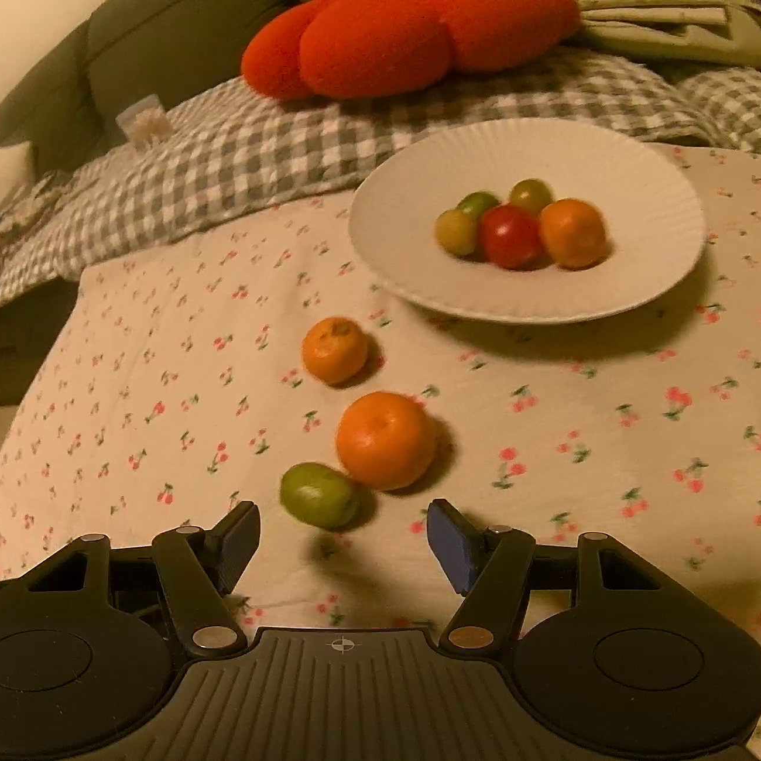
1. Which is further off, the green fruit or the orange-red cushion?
orange-red cushion
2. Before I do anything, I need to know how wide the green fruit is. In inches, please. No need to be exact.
1
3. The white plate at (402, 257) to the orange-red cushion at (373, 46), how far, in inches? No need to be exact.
8
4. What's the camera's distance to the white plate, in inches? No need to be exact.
9
